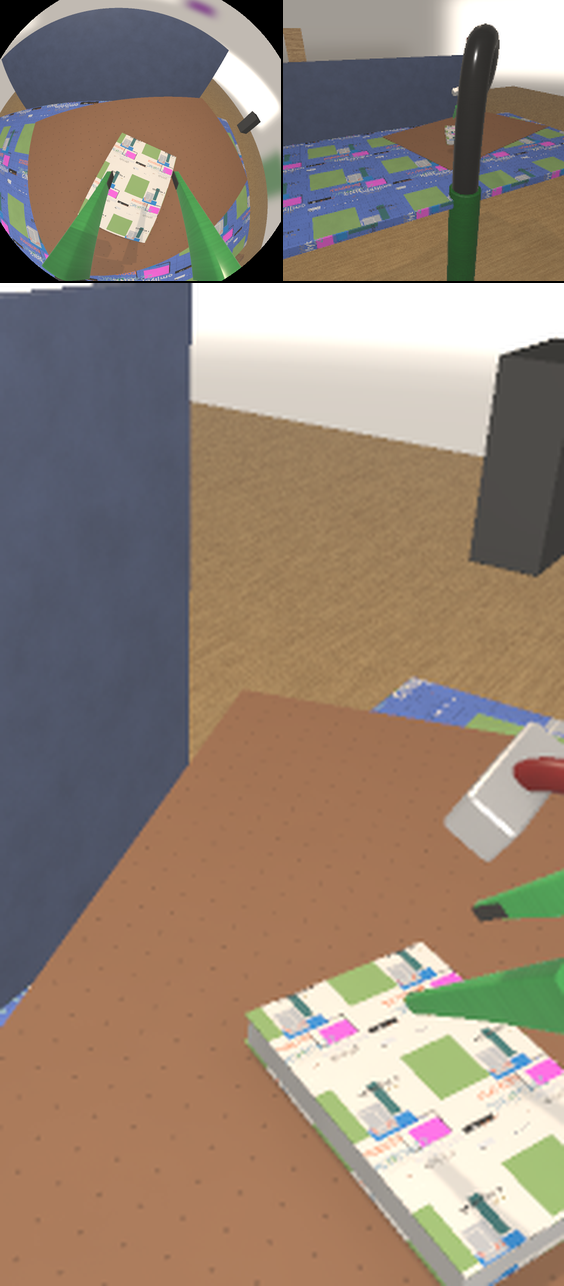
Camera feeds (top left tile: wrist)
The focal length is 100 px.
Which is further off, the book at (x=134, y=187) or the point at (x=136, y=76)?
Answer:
The point at (x=136, y=76)
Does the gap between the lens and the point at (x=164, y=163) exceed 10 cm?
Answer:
Yes
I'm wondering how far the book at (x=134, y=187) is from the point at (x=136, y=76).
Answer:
51.5 cm
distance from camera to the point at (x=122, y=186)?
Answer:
15.6 cm
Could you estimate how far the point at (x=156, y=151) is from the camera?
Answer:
19.9 cm
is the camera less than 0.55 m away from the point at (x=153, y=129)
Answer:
Yes
